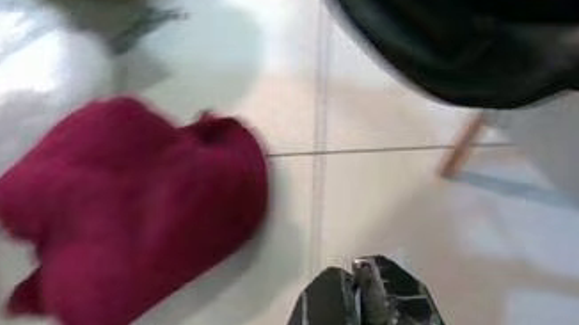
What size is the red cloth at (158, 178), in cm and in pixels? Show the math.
Actual span ≈ 33.7 cm
Endpoints: (40, 262), (237, 123)
Span in pixels = √((237 − 40)² + (262 − 123)²) = 241 px
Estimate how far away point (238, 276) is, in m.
0.964
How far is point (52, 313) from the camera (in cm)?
88.8
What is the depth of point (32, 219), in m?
0.874
